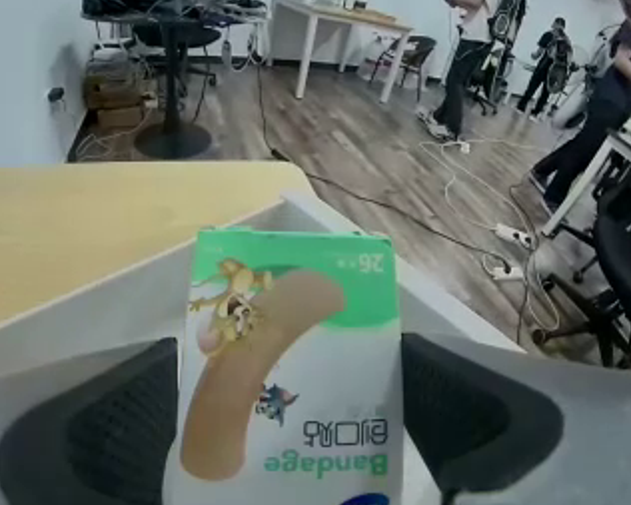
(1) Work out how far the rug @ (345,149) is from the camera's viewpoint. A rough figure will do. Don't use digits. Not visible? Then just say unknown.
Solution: unknown
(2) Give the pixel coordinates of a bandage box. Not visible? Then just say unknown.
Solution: (290,378)
